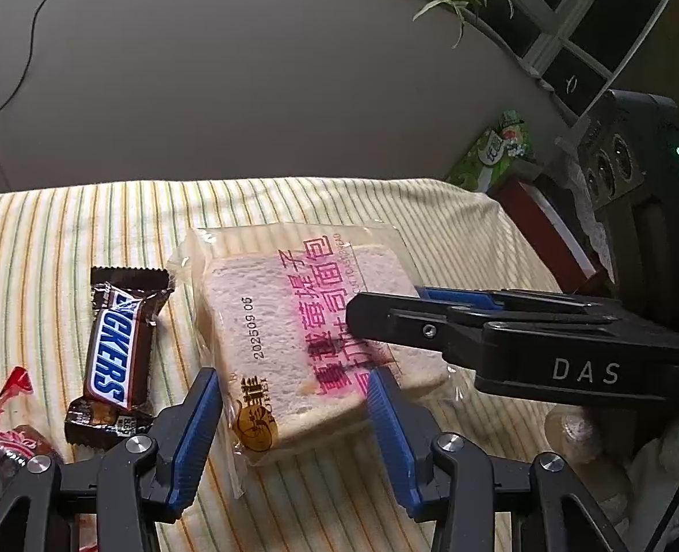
The spot at (225, 273) has a depth from the camera of 13.2 cm.
When the spot at (428, 547) and the spot at (49, 437) are compared by camera distance, the farther is the spot at (428, 547).
Of the two, the spot at (145, 158) and the spot at (306, 235), the one nearest the camera is the spot at (306, 235).
The spot at (145, 158) and the spot at (49, 437) sit about 51.9 cm from each other.
The spot at (212, 86) is at a depth of 45.7 cm.
distance from the spot at (428, 547) to the spot at (307, 71) is roughly 60.1 cm
The distance between the camera and the spot at (307, 71) comes out to 50.3 cm.
